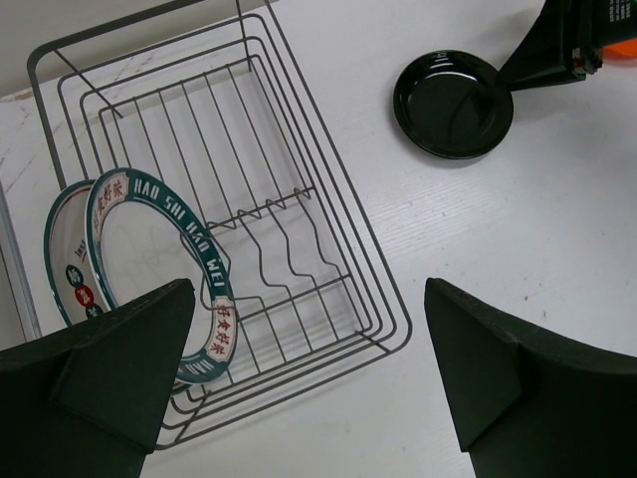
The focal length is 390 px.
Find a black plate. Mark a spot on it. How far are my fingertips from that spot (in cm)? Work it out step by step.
Where the fingertips would meet: pixel (306, 287), depth ≈ 14.9 cm
Black plate: pixel (452, 110), depth ≈ 49.0 cm
Ahead = object depth - fingertip depth = 49.0 - 14.9 = 34.1 cm
Right of the fingertips ≈ 17.1 cm
Down from the fingertips ≈ -18.6 cm
Straight-line distance = √(ahead² + right² + down²) = √(34.1² + 17.1² + (-18.6)²) = 42.4 cm
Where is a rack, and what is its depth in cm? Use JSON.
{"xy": [209, 109], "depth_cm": 49.0}
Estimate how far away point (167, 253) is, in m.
0.447
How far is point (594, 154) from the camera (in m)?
0.486
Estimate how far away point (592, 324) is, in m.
0.444
